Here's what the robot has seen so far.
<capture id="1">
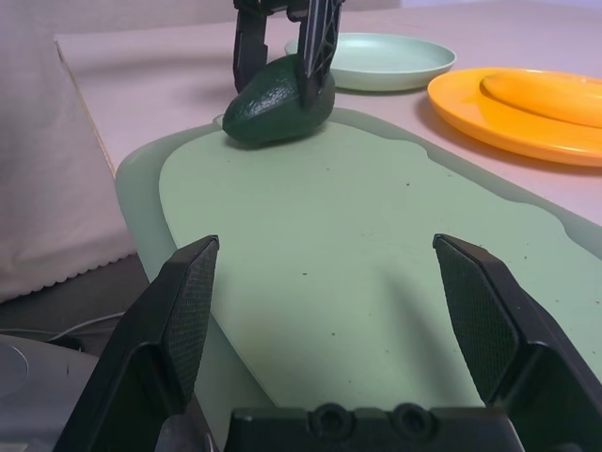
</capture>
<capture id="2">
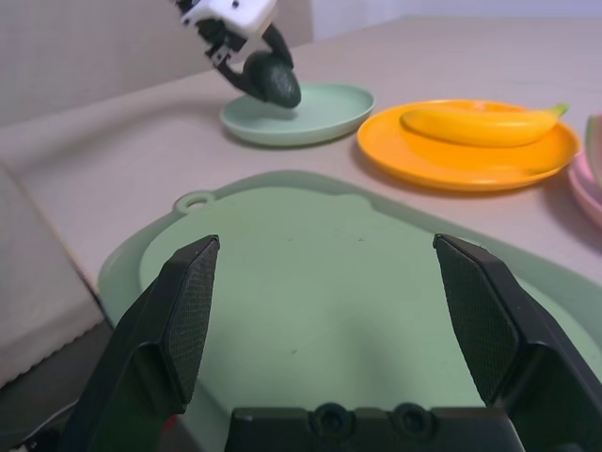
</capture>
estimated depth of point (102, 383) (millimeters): 69
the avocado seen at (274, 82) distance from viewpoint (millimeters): 403
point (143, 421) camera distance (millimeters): 77
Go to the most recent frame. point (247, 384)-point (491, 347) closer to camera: point (491, 347)
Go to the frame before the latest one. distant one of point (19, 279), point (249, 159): point (19, 279)
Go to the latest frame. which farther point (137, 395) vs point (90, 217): point (90, 217)
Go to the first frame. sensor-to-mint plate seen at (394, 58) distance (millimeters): 431
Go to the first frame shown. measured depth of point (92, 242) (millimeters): 1076
